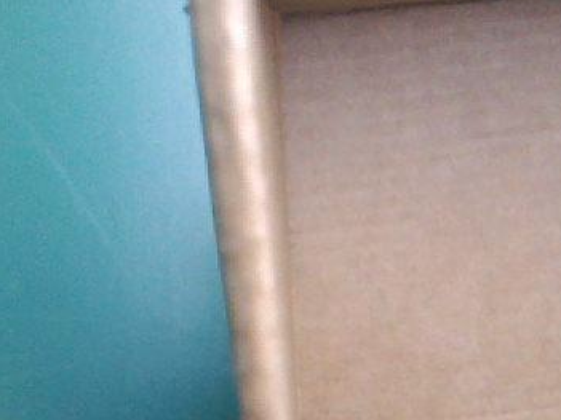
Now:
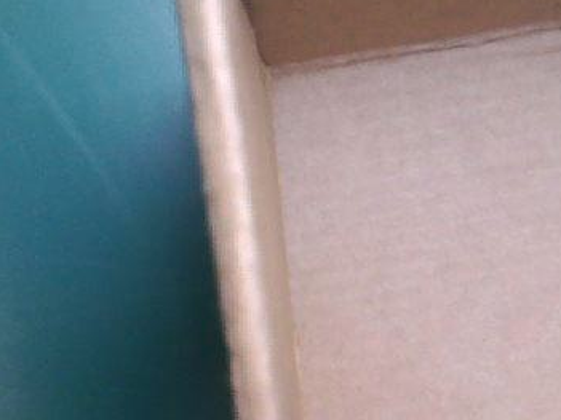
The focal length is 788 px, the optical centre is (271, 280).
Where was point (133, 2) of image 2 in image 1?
[146, 172]
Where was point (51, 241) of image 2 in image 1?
[83, 316]
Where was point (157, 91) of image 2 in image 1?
[157, 224]
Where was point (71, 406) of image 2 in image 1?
out of view
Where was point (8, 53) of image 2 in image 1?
[67, 200]
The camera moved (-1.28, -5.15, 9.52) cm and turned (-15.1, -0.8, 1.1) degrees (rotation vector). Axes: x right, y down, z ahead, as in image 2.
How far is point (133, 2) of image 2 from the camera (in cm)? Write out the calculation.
In image 1: (146, 172)
Lens distortion: small
Without the rotation = (146, 172) rotated by (15.1, 0.8, -1.1) degrees = (144, -50)
Disparity in y = -50 - 2 = -52 px
Pixels from centre = -50 - 280 = -330 px
Depth = (focal length · move down - pixels from centre · move ahead) / disparity = (788 · (-5.15) - (-330) · 9.52) / (-52) = (-4058.2 - (-3141.6)) / (-52) = -916.6 / (-52) = 17.6 cm
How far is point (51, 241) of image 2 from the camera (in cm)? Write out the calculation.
In image 1: (83, 316)
Lens distortion: small
Without the rotation = (83, 316) rotated by (15.1, 0.8, -1.1) degrees = (89, 109)
Disparity in y = 109 - 241 = -132 px
Pixels from centre = 109 - 280 = -171 px
Depth = (focal length · move down - pixels from centre · move ahead) / disparity = (788 · (-5.15) - (-171) · 9.52) / (-132) = (-4058.2 - (-1627.92)) / (-132) = -2430.28 / (-132) = 18.4 cm
